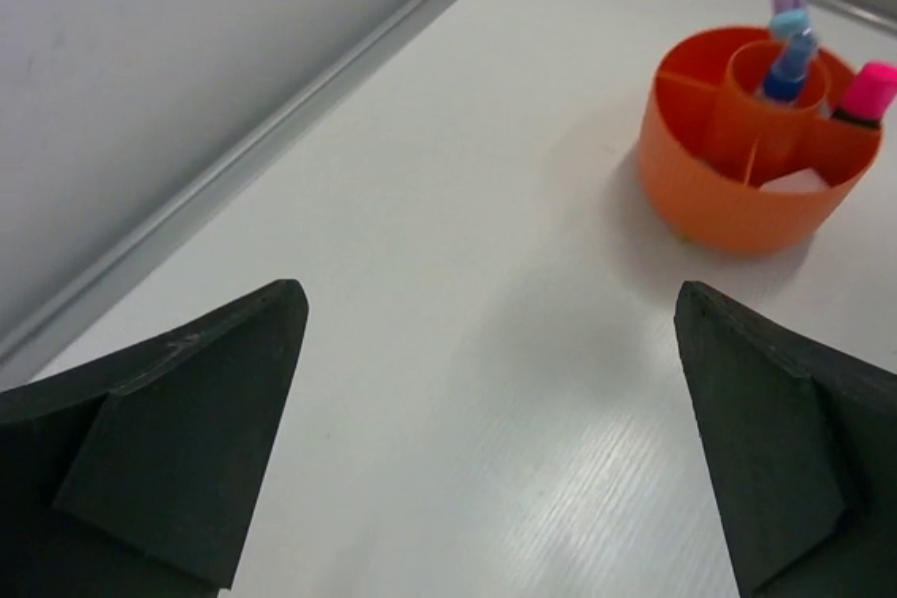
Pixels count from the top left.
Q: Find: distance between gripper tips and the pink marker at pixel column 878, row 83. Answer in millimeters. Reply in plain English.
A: The gap from the gripper tips to the pink marker at pixel column 878, row 83 is around 325 mm.
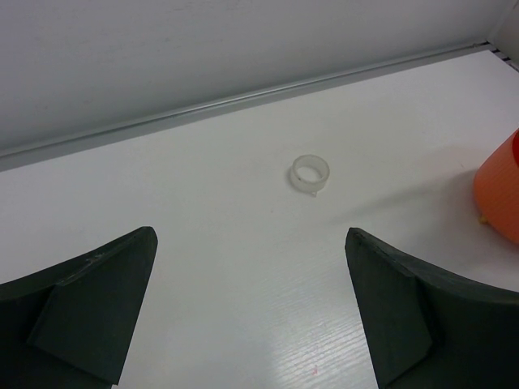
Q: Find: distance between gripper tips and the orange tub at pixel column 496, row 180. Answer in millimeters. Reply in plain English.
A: The gap from the gripper tips to the orange tub at pixel column 496, row 180 is around 362 mm.
